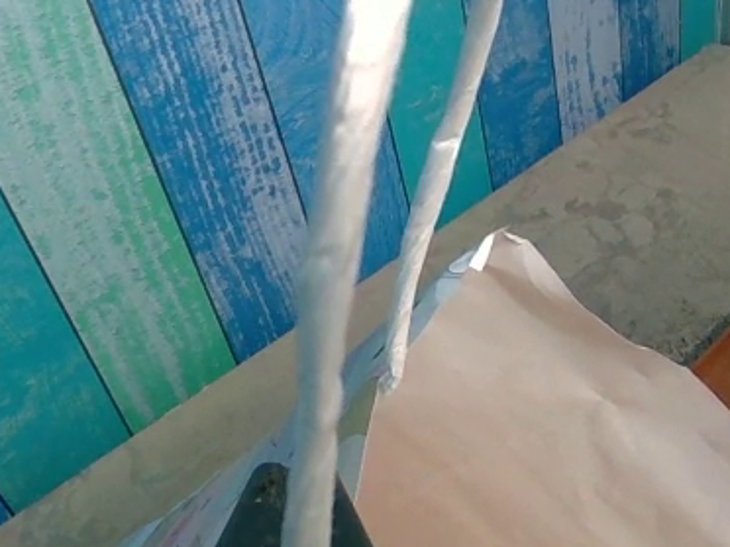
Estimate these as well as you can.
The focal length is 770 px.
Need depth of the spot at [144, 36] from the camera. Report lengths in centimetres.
45.7 centimetres.
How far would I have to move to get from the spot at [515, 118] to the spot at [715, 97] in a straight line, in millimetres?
Estimated: 196 millimetres.
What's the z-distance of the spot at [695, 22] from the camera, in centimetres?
Maybe 81.7 centimetres.
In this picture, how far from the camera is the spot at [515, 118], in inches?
Roughly 27.3 inches from the viewpoint.
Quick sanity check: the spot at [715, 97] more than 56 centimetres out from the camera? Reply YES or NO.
YES.
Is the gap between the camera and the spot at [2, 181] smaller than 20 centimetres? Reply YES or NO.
NO.
